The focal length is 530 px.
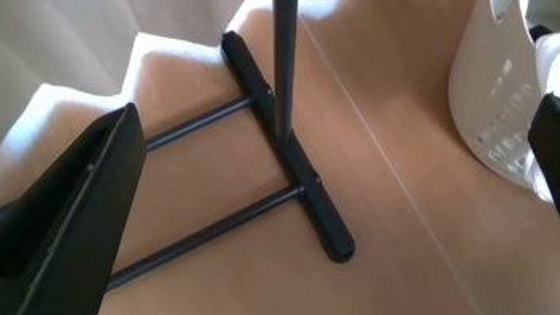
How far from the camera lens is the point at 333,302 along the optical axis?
77.4 cm

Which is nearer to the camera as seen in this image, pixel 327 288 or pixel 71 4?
pixel 71 4

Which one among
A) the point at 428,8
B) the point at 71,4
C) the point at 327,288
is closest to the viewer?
the point at 71,4

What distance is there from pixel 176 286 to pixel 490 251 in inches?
18.60

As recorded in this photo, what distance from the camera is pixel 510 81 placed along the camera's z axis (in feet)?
1.918

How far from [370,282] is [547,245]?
0.925 feet

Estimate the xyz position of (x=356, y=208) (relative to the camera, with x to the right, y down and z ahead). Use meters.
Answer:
(0.119, 0.077, 0.821)

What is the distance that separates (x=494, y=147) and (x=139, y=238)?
54.1 centimetres

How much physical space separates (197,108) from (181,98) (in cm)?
3.3

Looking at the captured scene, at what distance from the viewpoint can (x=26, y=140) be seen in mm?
862

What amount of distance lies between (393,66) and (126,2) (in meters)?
0.446

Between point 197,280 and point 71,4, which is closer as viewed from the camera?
point 71,4

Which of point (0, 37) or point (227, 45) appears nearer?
point (0, 37)

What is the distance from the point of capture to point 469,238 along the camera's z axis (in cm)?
80.4

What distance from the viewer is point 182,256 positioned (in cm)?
79.7

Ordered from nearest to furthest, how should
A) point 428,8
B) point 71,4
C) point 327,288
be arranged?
point 71,4 < point 327,288 < point 428,8

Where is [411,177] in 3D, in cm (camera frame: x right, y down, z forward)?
(20.9, 3.1, 83.7)

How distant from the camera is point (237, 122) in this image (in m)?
0.865

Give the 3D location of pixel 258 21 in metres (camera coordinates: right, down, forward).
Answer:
(-0.037, -0.242, 0.931)

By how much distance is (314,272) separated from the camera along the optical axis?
789 mm

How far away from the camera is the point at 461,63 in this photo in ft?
2.559

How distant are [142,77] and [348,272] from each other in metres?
0.465

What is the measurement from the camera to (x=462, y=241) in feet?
2.633
